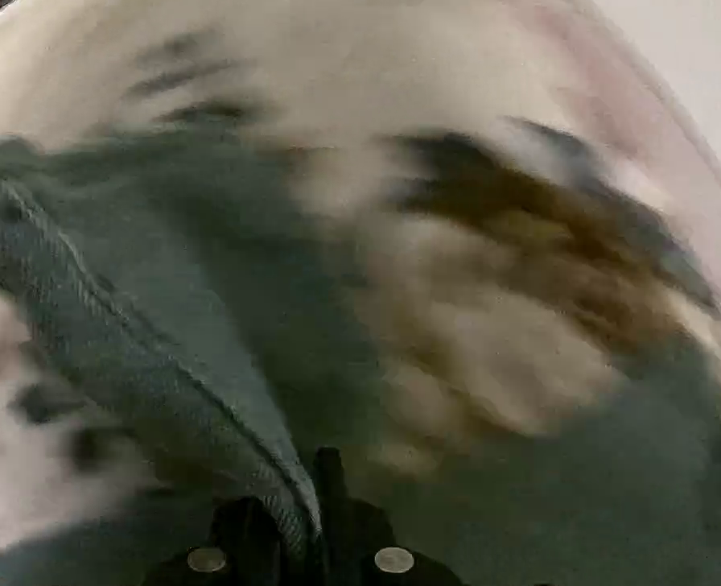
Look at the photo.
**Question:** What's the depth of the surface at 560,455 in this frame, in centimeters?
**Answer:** 15.9 centimeters

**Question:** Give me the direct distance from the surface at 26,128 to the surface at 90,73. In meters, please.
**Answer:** 0.042 meters

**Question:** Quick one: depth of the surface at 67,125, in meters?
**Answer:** 0.195 meters

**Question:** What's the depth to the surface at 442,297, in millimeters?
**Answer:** 173 millimeters

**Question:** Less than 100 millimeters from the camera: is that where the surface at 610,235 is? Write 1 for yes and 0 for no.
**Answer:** 0

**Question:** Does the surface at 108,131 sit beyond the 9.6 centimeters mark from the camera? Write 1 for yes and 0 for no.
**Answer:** 1

